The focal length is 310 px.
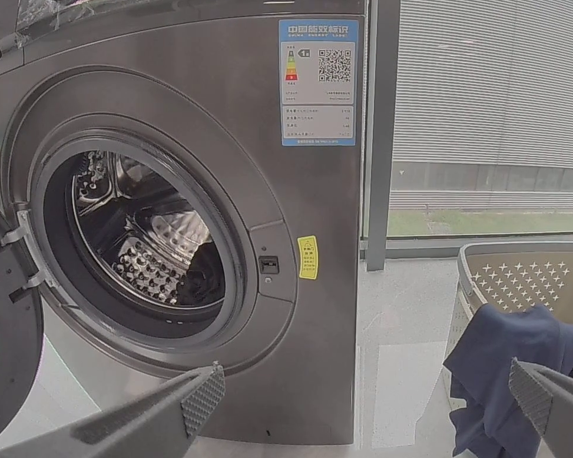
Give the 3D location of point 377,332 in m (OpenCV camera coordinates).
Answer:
(0.245, 0.296, 0.811)

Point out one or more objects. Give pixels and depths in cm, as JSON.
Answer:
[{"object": "navy garment", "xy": [496, 377], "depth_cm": 34.3}, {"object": "grey washing machine", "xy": [184, 152], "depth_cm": 30.4}, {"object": "drum", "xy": [143, 235], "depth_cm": 72.2}, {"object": "beige laundry basket", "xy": [481, 272], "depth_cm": 55.1}]

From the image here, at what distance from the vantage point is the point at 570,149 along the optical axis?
85.3 cm

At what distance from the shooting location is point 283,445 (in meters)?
0.565

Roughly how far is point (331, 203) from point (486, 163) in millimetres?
985

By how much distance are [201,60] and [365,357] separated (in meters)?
0.741

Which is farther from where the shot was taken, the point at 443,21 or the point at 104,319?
the point at 443,21

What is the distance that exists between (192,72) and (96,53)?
11.0cm

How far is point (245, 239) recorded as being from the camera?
0.339 meters

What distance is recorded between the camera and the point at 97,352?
0.487 meters

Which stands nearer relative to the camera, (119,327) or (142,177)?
(119,327)

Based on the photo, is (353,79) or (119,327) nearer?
(353,79)

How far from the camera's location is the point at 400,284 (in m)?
0.978

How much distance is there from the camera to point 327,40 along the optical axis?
8.75 inches

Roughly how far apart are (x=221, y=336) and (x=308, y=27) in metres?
0.380

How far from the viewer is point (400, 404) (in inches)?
23.71

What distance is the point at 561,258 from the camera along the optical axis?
49.8 centimetres

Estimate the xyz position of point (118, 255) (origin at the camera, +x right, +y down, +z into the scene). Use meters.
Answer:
(-0.378, 0.061, 0.668)
